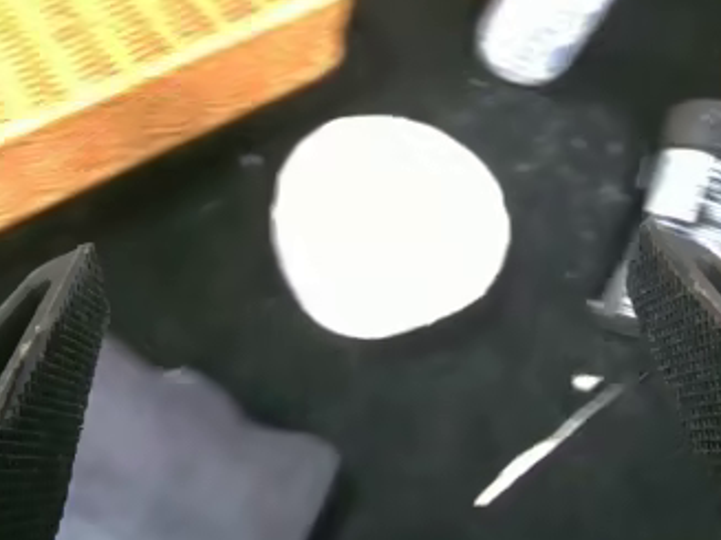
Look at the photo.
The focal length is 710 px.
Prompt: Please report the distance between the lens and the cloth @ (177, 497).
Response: 25.6 cm.

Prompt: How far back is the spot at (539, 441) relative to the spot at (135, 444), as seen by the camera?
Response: 8.0 cm.

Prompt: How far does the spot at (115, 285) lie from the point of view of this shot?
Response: 32.4 cm.

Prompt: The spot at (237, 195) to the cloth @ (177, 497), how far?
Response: 15.7 cm.

